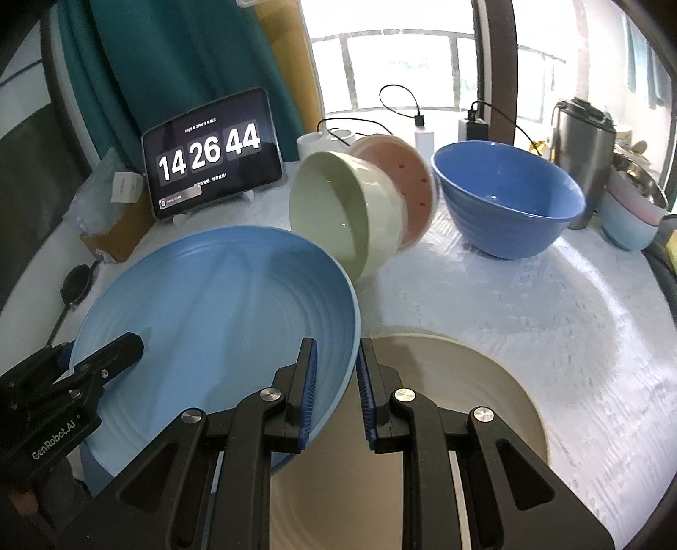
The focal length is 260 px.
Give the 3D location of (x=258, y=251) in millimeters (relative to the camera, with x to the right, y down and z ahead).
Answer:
(-57, -19, 189)

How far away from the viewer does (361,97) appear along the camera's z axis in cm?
153.2

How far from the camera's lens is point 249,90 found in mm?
328

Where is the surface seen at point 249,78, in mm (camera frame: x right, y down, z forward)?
(-138, -320, 313)

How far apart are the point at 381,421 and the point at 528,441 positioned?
12.4 cm

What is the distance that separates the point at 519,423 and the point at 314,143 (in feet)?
1.29

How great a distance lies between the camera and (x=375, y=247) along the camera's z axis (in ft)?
0.58

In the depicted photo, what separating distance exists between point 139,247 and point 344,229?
0.36m

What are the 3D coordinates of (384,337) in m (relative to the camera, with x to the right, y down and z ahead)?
(0.033, 0.040, 0.168)

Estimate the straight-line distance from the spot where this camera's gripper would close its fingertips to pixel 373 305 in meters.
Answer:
0.10

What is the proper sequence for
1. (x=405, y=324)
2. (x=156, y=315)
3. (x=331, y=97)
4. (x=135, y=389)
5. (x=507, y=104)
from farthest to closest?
1. (x=331, y=97)
2. (x=507, y=104)
3. (x=405, y=324)
4. (x=156, y=315)
5. (x=135, y=389)

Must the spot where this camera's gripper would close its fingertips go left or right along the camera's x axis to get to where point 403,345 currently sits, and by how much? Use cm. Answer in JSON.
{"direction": "right", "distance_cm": 4.4}

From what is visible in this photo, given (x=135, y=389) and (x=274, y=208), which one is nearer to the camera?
(x=135, y=389)

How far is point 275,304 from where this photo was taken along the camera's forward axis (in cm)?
16.5

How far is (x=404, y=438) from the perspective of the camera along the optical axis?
0.06 m

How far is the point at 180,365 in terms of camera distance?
135mm

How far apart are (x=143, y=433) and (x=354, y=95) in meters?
1.98

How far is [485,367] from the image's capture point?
0.14m

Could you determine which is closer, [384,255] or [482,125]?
[384,255]

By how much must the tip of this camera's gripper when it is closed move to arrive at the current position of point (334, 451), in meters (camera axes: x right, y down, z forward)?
(-0.002, 0.078, 0.014)

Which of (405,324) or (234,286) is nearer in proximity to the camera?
(234,286)

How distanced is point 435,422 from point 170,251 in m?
0.21

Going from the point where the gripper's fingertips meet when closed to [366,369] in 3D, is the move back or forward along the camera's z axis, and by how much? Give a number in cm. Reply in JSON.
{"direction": "back", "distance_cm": 3.4}

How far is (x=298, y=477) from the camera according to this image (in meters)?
0.13

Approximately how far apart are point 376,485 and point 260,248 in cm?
18.5

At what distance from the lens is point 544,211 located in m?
0.22

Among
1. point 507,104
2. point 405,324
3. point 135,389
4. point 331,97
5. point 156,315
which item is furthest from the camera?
point 331,97
